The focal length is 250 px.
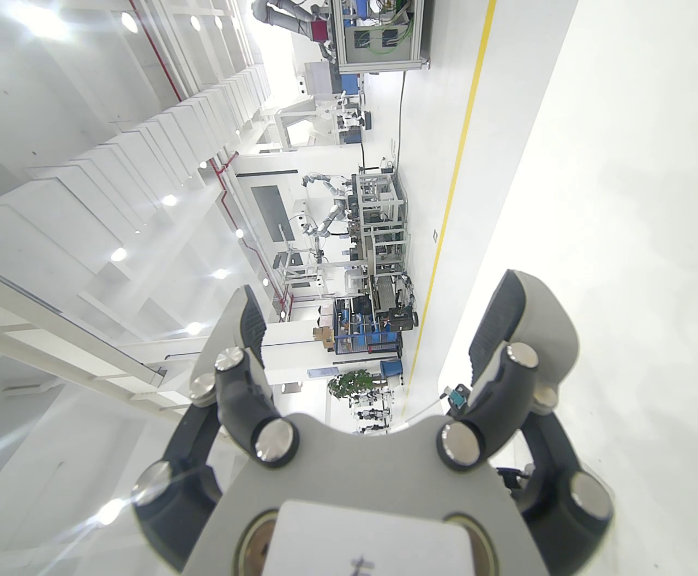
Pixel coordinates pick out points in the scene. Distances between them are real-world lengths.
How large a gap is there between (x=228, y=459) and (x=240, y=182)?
24.474 ft

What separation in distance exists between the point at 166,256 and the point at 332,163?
4.210 metres

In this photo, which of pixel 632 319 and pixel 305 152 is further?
pixel 305 152

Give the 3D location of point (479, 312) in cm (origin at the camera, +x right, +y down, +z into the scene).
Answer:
(22.1, 8.6, 48.7)

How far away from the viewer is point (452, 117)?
2.107m

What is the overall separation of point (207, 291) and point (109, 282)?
1801 mm

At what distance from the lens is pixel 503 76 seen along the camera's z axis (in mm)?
1435

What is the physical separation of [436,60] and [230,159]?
565.5 cm

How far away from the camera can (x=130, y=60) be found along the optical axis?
4171 millimetres

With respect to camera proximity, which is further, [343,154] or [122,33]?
[343,154]

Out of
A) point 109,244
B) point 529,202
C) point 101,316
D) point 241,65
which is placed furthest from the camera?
point 241,65

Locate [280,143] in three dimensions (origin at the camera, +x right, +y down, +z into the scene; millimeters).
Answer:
(-2456, -3464, 6634)

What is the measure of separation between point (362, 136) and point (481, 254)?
19.633ft

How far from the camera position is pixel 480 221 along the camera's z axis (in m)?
1.812

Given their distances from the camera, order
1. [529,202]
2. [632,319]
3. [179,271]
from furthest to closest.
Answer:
[179,271] → [529,202] → [632,319]

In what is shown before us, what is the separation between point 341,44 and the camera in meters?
2.310

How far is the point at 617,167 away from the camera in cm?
20.8

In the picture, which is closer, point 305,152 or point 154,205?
point 154,205

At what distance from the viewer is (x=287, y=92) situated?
6330 mm

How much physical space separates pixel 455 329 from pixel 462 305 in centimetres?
32.4

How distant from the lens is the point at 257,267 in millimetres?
7265

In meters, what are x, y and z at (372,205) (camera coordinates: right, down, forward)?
(0.045, -1.075, 4.086)

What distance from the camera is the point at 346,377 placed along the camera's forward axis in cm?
599.0
